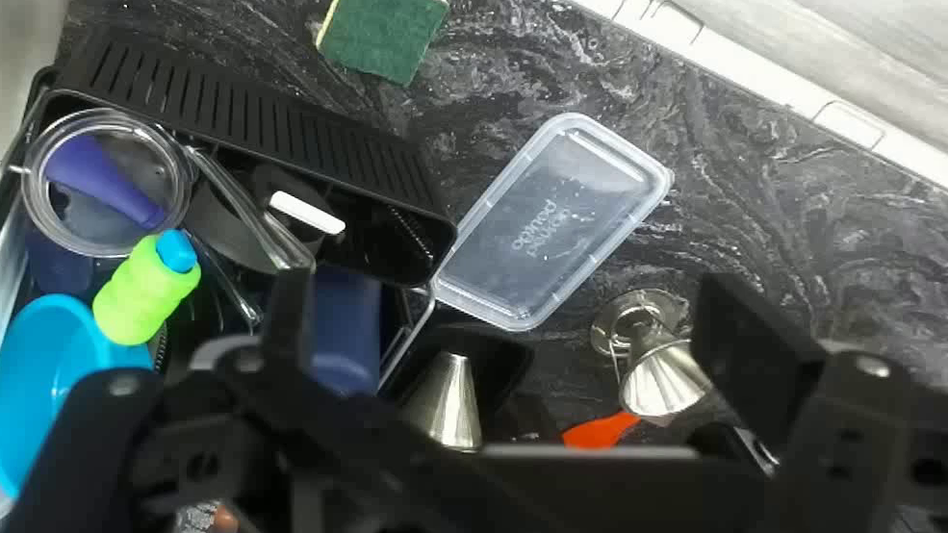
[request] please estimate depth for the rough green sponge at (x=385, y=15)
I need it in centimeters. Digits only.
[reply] 52.2
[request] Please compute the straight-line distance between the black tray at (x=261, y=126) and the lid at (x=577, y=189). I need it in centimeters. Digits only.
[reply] 33.0
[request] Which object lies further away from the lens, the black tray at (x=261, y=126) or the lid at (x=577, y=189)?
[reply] lid
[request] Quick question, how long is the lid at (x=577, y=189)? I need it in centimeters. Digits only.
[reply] 22.1
